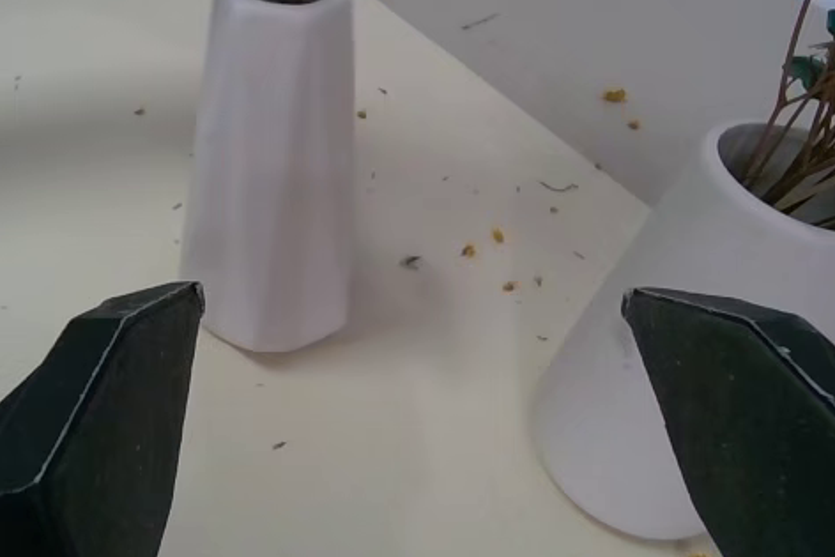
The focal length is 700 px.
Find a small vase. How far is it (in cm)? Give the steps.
Pixel: (266, 246)
Edge pixels: (196, 156), (353, 160)
Size in the image = √((353 - 196)² + (160 - 156)²) = 157 px
Physical size ≈ 5.7 cm
Distance = focal length × physical size / size in the image = 700 × 5.7 / 157 = 25.4 cm
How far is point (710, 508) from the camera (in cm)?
8.4
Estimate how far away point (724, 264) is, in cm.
18.6
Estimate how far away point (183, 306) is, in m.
0.094
